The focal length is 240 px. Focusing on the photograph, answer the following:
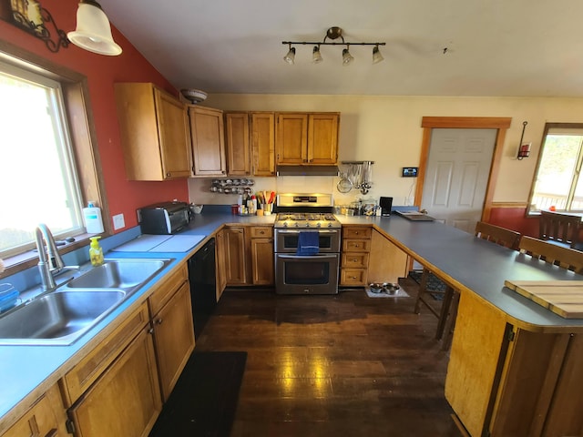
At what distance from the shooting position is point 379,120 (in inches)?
126

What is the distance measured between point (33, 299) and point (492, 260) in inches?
104

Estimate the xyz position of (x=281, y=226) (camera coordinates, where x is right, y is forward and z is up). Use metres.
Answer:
(-0.12, 2.74, -0.09)

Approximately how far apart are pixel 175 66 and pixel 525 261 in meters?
3.42

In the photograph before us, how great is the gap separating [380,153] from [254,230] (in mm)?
2025

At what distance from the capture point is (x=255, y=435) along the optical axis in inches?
54.6

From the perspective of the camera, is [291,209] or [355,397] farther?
[291,209]

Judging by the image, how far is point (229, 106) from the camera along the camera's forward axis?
123 inches

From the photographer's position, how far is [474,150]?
3.26 meters

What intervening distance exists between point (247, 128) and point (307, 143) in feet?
2.52

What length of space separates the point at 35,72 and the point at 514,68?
3.93 m

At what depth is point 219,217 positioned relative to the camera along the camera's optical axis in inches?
122

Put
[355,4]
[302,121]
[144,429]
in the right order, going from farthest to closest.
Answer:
[302,121] → [355,4] → [144,429]

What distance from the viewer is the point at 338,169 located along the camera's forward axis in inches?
125

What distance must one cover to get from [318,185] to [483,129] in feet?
7.69

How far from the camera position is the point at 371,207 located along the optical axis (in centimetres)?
321

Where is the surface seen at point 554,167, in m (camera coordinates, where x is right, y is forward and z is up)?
(3.71, 3.33, 0.73)

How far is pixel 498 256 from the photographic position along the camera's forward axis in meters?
1.67

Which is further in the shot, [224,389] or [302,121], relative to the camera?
[302,121]

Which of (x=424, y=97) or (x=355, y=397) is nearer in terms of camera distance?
(x=355, y=397)

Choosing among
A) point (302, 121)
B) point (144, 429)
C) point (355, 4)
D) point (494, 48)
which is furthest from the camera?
point (302, 121)

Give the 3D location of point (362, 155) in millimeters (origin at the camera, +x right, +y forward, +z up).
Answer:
(981, 3281, 880)

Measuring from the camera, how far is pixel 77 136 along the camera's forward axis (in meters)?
1.64
